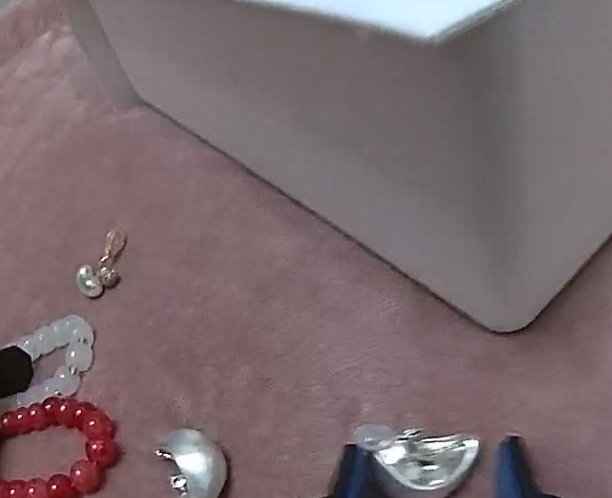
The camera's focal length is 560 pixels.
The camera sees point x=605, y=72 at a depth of 100 millimeters.
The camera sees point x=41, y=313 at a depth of 221 millimeters.
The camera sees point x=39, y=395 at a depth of 189 millimeters.
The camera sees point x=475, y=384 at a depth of 133 millimeters.
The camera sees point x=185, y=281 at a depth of 196 millimeters.
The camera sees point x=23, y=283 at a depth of 242 millimeters.
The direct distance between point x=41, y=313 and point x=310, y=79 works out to 165 millimeters.
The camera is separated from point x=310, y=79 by 122 millimeters.
